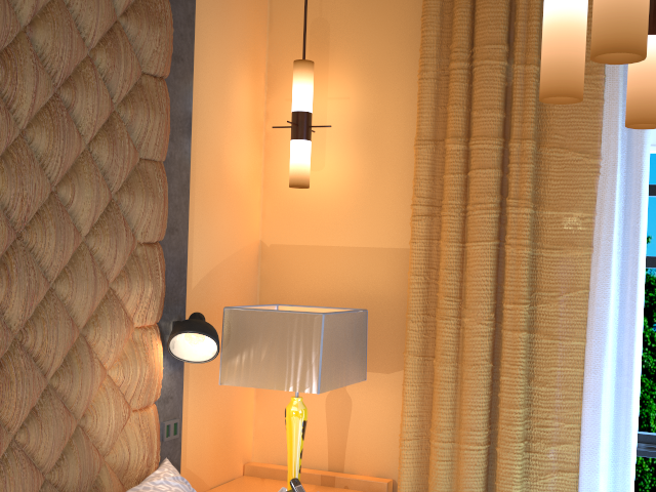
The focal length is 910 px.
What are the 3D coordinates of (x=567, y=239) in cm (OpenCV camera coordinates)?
(93, -3, 350)

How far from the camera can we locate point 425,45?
371 cm

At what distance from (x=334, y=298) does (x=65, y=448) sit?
1.51 metres

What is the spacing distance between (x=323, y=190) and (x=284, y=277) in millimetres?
433

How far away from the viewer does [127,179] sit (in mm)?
3141

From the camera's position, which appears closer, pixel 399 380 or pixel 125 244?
pixel 125 244

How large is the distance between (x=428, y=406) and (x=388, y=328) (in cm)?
41

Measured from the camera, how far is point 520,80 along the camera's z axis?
3.55 metres

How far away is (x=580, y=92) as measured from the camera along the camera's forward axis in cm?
179

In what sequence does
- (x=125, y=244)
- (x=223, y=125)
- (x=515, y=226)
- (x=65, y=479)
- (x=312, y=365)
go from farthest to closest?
(x=223, y=125)
(x=515, y=226)
(x=312, y=365)
(x=125, y=244)
(x=65, y=479)

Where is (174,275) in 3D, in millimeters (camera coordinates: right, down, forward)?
(-574, 111, 3441)

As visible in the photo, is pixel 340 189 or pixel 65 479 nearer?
pixel 65 479

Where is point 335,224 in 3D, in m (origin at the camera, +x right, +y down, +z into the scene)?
(0.04, -0.09, 4.05)

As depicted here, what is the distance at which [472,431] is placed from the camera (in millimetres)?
3538

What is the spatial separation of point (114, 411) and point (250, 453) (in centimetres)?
125

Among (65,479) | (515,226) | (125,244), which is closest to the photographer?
(65,479)

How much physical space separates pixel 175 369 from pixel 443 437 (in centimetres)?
109

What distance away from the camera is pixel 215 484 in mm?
3861

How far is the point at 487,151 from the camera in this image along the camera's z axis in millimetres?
3570

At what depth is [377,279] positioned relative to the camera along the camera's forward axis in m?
3.96

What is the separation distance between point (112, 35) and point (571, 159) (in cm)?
174

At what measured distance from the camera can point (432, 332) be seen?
12.2 feet

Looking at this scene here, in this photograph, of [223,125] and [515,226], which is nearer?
[515,226]
